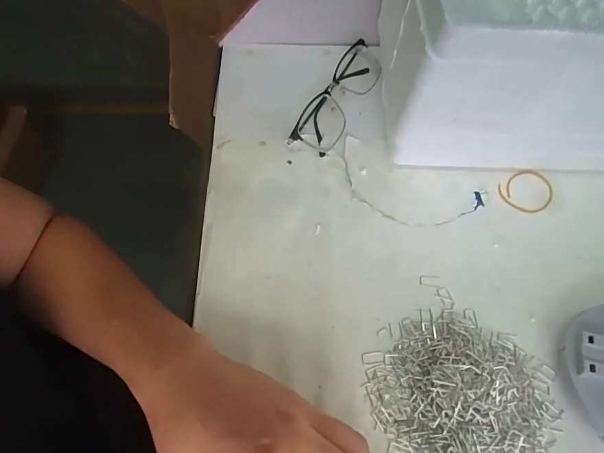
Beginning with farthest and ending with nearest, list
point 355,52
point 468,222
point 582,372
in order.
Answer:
point 355,52, point 468,222, point 582,372

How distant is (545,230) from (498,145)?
86mm

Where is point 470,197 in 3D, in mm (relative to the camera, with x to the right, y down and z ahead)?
(151, -26, 362)

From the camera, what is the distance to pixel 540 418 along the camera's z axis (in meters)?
0.279

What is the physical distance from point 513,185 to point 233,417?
0.309 metres

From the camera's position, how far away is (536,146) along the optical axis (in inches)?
13.45

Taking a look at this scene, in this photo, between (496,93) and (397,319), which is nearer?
(496,93)

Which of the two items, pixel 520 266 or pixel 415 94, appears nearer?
pixel 415 94

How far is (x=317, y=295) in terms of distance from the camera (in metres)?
0.322

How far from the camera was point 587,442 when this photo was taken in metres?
0.277

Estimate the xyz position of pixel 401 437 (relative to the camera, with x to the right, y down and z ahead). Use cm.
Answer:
(6.8, 14.3, 27.3)

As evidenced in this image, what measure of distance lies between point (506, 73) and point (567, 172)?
0.168m

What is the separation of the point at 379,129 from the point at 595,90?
17.4 cm

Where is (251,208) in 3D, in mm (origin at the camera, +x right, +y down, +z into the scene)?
(-44, -16, 351)

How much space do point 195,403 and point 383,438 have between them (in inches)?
5.20

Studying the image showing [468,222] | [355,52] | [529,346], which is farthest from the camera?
[355,52]

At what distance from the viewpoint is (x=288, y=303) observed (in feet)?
1.040

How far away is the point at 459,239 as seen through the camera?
1.123 feet

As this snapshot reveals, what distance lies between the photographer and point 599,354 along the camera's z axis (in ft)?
0.895

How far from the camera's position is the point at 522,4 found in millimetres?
261

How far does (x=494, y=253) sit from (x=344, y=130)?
0.560 feet

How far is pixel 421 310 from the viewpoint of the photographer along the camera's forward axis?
31.5 centimetres

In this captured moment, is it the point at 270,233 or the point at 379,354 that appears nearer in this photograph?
the point at 379,354
